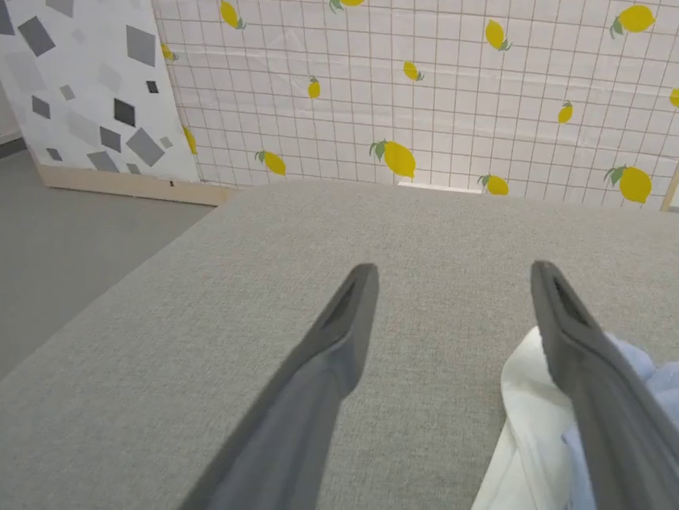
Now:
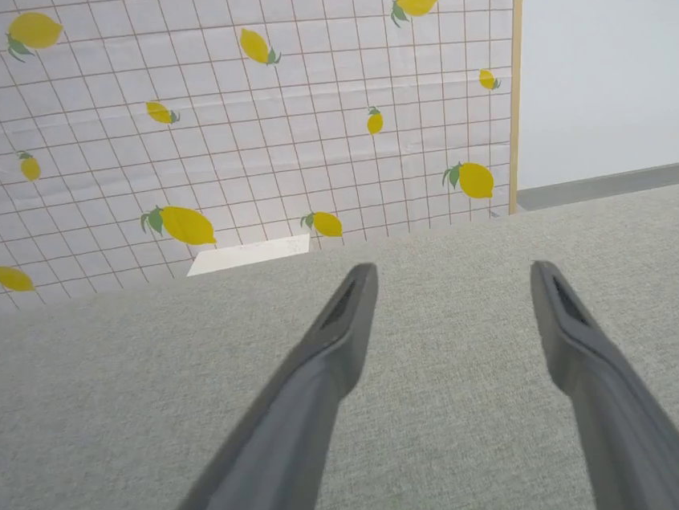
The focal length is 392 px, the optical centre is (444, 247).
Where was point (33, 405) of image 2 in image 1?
[399, 226]
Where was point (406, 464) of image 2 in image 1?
[605, 300]
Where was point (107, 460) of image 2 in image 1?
[451, 256]
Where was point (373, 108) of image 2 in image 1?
[568, 102]
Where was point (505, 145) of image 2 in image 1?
[673, 160]
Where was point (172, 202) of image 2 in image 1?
[396, 139]
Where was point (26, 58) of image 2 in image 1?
[338, 11]
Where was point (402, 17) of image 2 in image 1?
[619, 31]
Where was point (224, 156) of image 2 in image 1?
[443, 114]
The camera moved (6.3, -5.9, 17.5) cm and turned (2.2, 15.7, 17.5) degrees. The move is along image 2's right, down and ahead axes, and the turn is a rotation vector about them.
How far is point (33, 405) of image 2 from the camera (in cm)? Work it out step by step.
In image 1: (399, 226)
Lens distortion: too large to triangulate
Depth ≈ 19.2 cm
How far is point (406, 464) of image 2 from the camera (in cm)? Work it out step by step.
In image 1: (605, 300)
Lens distortion: small
With the camera's turn undone = (605, 300) rotated by (-2.2, -15.7, -17.5) degrees = (501, 279)
Disparity in y = 279 - 464 = -185 px
Pixels from centre = 279 - 247 = 32 px
Depth = (focal length · move down - pixels from centre · move ahead) / disparity = (392 · (-5.9) - 32 · 17.5) / (-185) = (-2312.8 - 560) / (-185) = -2872.8 / (-185) = 15.5 cm
